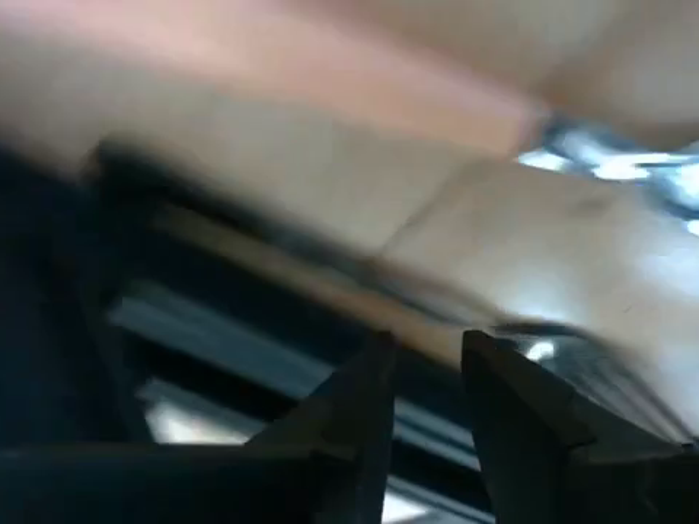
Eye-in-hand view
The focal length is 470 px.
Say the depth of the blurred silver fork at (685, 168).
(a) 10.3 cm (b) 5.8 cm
(a)
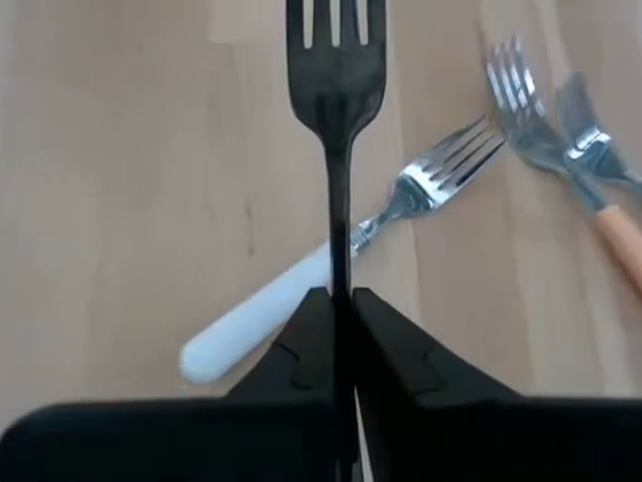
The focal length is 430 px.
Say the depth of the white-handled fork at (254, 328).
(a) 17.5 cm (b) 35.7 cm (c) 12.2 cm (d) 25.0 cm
(a)
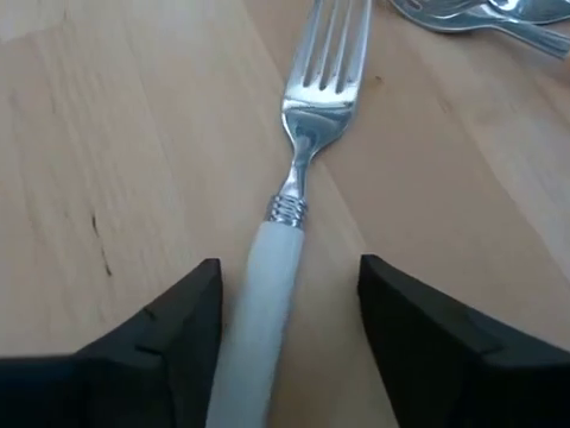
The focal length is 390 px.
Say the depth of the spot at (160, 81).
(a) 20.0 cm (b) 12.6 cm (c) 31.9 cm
(b)
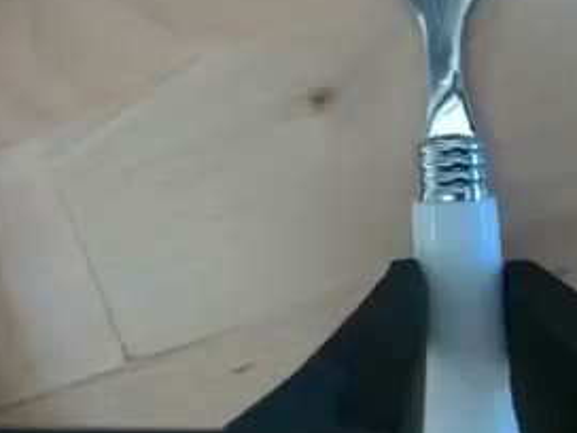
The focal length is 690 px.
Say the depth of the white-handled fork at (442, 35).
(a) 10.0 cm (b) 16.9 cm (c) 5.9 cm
(a)
